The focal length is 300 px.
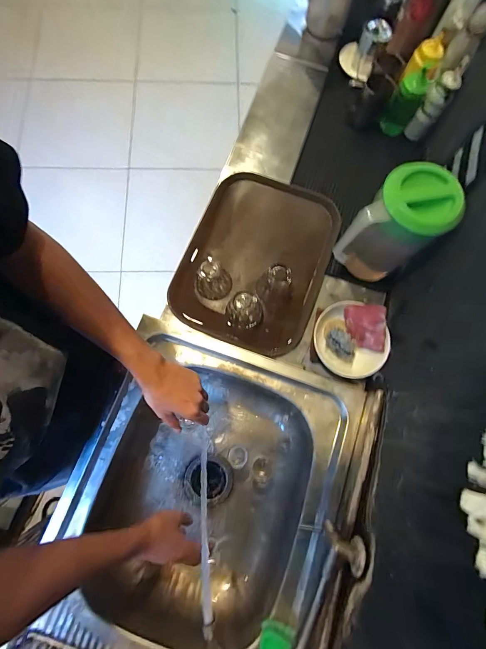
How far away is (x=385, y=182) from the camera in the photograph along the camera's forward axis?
48.5 cm

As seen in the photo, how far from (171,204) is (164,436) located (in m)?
1.540

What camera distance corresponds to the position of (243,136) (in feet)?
2.545

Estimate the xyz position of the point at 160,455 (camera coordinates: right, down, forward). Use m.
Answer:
(-0.188, 0.301, 0.683)

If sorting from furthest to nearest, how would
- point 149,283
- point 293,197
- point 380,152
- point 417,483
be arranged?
point 149,283, point 380,152, point 293,197, point 417,483

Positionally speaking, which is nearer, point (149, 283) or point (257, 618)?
point (257, 618)

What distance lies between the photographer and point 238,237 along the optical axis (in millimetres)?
800

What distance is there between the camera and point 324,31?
0.914 m

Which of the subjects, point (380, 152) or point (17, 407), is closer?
point (17, 407)

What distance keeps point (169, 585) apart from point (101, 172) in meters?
1.940

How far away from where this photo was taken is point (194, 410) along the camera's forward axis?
0.476 meters

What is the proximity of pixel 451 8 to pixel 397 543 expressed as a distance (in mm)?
1129

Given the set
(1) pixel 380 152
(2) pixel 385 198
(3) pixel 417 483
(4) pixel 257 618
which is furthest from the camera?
(1) pixel 380 152

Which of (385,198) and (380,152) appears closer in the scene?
(385,198)

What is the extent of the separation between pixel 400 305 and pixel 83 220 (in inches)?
76.21

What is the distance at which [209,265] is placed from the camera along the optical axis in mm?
589

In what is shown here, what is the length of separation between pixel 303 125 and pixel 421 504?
892 millimetres

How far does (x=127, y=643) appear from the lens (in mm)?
514

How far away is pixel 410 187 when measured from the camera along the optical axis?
480 mm

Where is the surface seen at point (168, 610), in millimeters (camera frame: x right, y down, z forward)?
(-140, 536, 561)

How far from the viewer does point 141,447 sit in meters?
0.723

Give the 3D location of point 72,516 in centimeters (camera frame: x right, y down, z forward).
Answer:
(-30.1, 33.8, 52.7)

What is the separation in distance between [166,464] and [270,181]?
714mm
